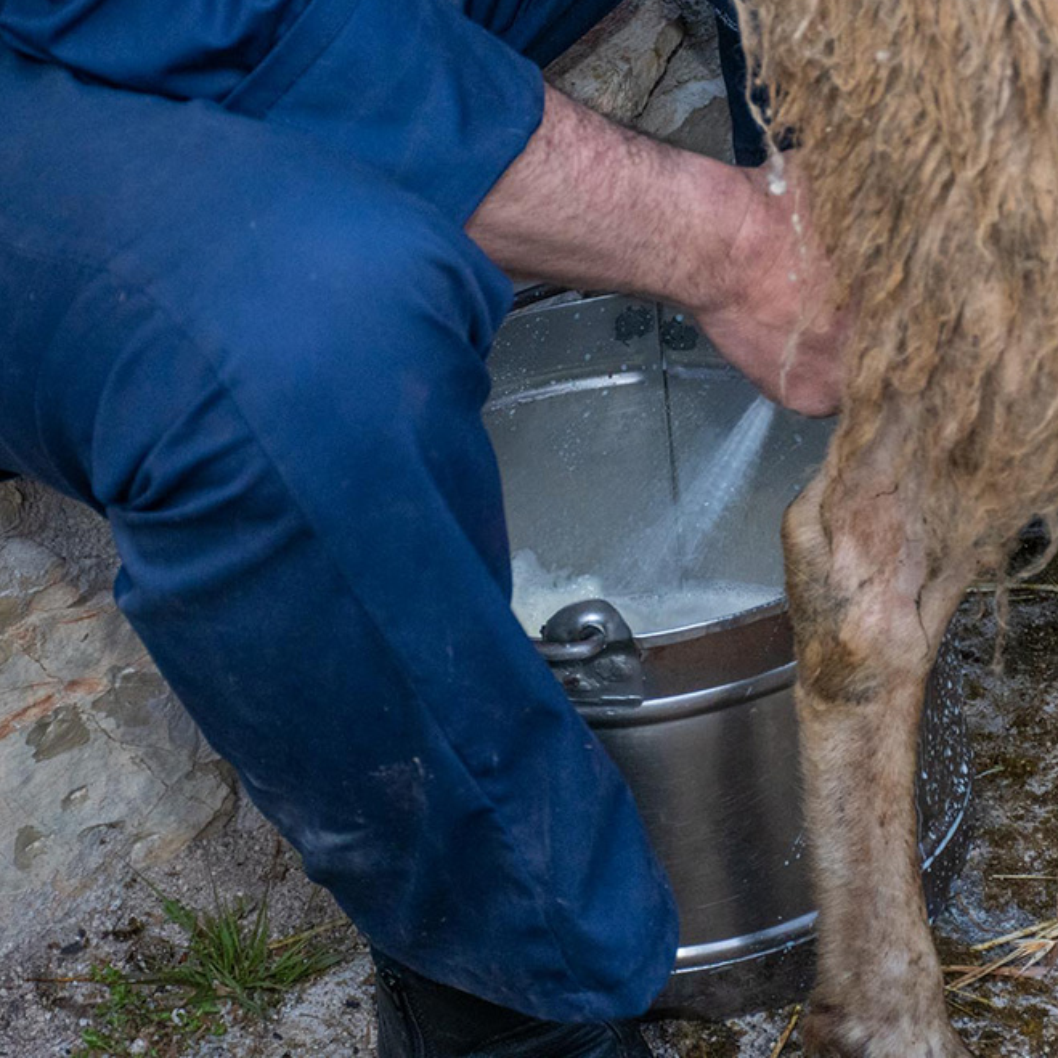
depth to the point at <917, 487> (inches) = 46.6
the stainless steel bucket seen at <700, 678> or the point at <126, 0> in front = point at <126, 0>
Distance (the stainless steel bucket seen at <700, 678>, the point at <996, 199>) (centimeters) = 28.9
